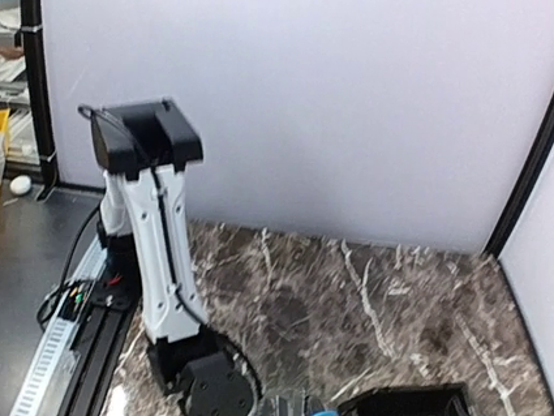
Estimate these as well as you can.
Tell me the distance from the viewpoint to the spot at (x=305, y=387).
Estimated at 62.5 centimeters.
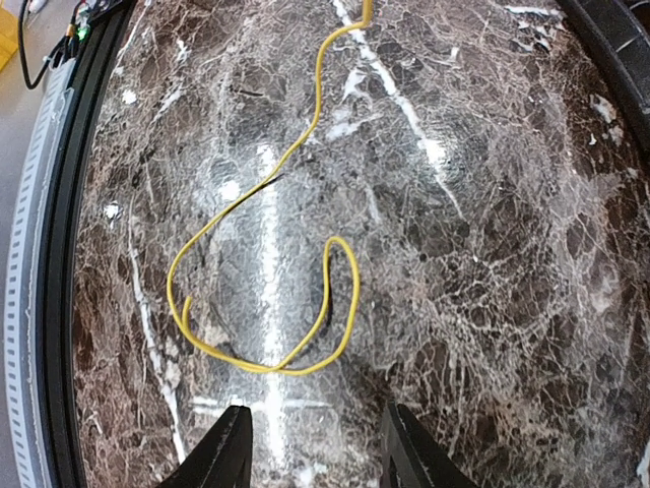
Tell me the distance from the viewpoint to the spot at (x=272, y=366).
Estimated at 14.7 centimeters.
